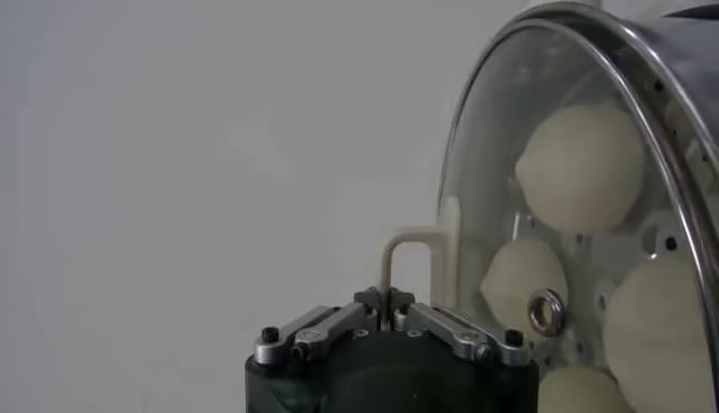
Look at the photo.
true distance the cream handle at pixel (x=410, y=253) to point (x=14, y=147):
60.7 cm
estimated depth of point (x=267, y=71):
56.9 cm
depth of the cream handle at pixel (x=410, y=253):
58.6 cm
viewer distance to point (x=357, y=184):
58.1 cm
point (x=63, y=143) distance from lens:
53.8 cm
depth at point (x=165, y=326):
56.7 cm
